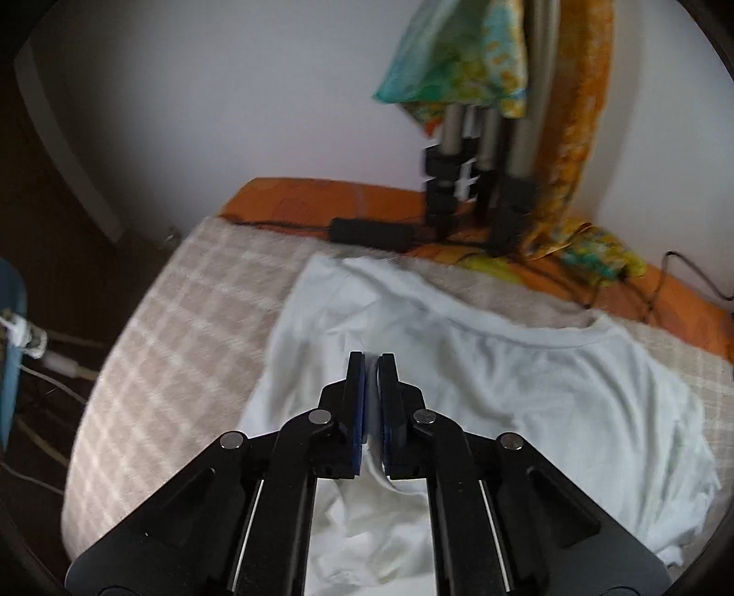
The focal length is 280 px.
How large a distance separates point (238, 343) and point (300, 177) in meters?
0.216

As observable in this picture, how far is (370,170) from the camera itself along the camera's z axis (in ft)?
0.876

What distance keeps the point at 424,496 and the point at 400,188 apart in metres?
0.243

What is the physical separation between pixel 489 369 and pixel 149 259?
1.143 m

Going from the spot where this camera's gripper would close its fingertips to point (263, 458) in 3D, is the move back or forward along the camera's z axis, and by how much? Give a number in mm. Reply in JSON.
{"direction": "back", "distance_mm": 65}

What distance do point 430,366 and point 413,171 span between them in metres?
0.183

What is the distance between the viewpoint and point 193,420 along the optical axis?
0.488ft

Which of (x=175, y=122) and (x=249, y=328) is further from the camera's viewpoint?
(x=175, y=122)

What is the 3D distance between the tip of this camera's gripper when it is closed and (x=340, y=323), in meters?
0.045

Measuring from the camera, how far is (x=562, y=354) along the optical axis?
5.35 inches

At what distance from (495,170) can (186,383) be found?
0.844 feet

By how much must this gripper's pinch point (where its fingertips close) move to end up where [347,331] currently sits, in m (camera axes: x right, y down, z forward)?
(-0.013, -0.012, 0.034)

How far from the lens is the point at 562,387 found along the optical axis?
126mm

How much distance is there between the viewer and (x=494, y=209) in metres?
0.175

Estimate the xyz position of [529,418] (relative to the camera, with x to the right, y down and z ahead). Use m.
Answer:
(0.086, 0.069, 0.123)

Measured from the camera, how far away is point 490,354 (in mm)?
148

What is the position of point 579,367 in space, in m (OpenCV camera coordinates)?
(0.122, 0.045, 0.127)

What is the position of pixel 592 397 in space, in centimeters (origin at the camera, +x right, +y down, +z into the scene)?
(12.6, 6.1, 11.5)

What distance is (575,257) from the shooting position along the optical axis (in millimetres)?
173

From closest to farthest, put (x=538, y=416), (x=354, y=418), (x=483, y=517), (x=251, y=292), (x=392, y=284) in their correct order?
(x=483, y=517) → (x=354, y=418) → (x=538, y=416) → (x=392, y=284) → (x=251, y=292)

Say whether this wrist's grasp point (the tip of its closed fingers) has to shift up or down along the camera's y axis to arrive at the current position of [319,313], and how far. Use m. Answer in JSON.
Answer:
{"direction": "up", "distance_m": 0.022}

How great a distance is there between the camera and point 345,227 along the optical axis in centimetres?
22.4

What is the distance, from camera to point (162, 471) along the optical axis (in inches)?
4.96

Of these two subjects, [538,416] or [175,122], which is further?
[175,122]

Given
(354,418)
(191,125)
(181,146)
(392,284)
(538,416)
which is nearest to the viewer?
(354,418)

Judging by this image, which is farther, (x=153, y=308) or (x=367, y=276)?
(x=153, y=308)

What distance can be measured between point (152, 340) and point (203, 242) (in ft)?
0.371
